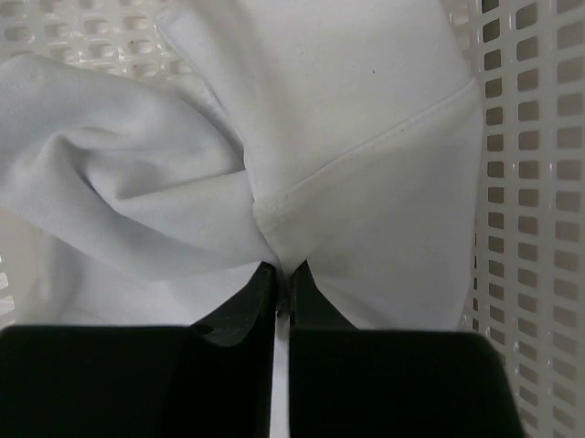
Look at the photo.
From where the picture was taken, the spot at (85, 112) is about 0.132 metres away.
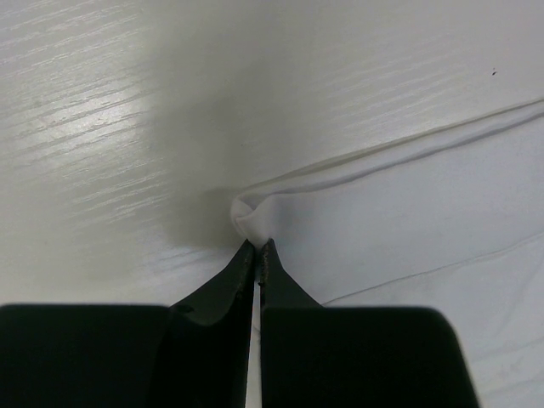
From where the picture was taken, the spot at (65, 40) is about 0.108 metres away.
